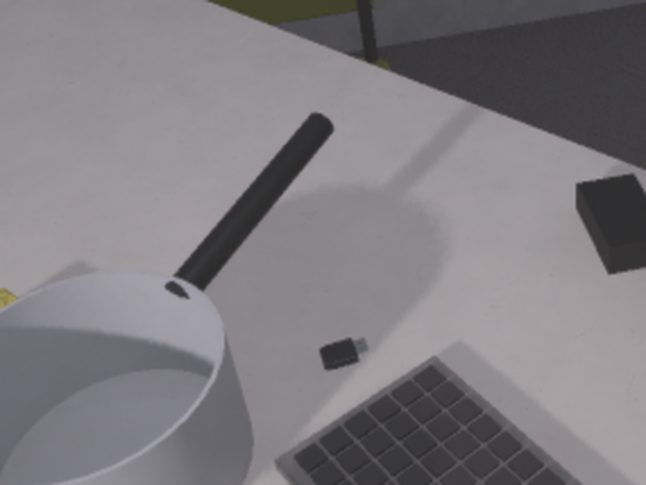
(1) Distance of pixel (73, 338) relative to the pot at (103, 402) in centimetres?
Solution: 5.0 centimetres.
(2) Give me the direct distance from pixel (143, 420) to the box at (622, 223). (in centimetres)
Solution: 37.7 centimetres.
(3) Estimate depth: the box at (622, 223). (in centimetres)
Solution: 68.3 centimetres.
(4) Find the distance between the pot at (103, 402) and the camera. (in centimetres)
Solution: 66.6 centimetres.
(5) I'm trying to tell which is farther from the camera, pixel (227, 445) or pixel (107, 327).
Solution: Pixel (107, 327).
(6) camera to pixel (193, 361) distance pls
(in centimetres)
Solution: 66.2 centimetres.
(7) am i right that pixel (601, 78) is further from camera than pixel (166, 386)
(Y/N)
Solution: Y.
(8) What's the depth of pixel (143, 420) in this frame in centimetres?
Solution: 64.7 centimetres.
